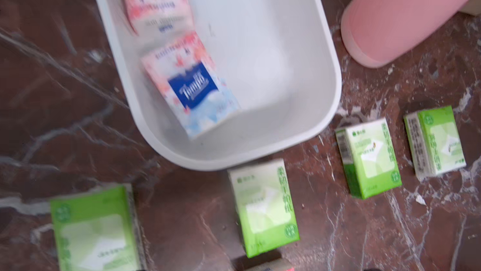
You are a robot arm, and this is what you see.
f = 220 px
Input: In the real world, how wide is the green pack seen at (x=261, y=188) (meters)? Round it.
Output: 0.05
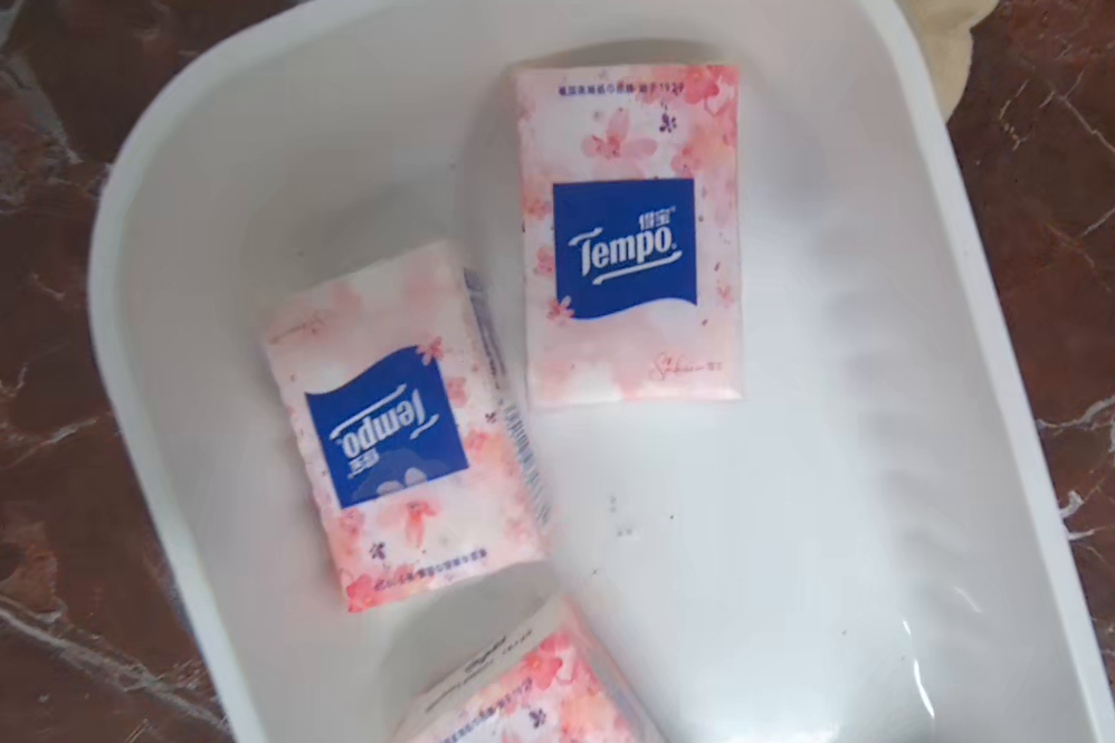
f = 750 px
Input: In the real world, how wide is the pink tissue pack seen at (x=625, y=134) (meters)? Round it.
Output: 0.05
